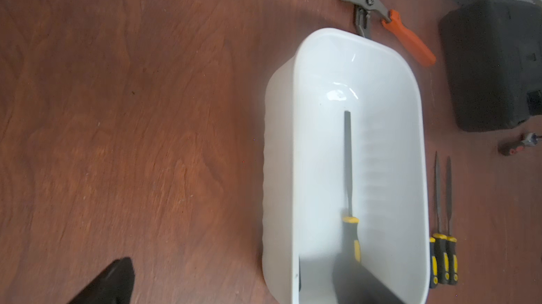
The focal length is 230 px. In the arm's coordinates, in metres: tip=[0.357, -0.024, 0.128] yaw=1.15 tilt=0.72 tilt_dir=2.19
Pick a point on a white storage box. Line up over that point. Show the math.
White storage box: at (343, 72)
Spot straight below the gripper: (181, 208)
Gap right in the image ~ 0.178 m
Gap up in the image ~ 0.133 m
Image right, in the arm's axes = (cos(yaw), sin(yaw)) = (cos(1.15), sin(1.15)) = (0.408, 0.913)
Image up, in the arm's axes = (-sin(yaw), cos(yaw)) = (-0.913, 0.408)
Move = gap right * image right + gap up * image up = 0.178 * (0.408, 0.913) + 0.133 * (-0.913, 0.408) = (-0.049, 0.217) m
Goal = tip + move = (0.357, -0.024) + (-0.049, 0.217) = (0.308, 0.193) m
Length of the move = sqrt((-0.049)**2 + 0.217**2) = 0.222 m
Lined up before the move (within 0.02 m)? 0.222 >= 0.02, so no
